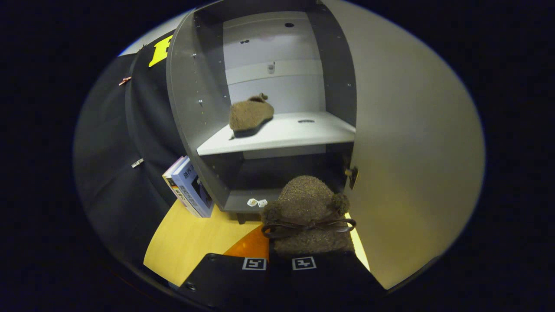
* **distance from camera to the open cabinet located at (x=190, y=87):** 0.216 meters
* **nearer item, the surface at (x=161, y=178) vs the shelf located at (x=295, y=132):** the shelf located at (x=295, y=132)
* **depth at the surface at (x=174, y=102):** 0.179 meters
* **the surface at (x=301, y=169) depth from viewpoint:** 0.499 meters
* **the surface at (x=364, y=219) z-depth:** 0.243 meters
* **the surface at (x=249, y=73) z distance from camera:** 0.392 meters
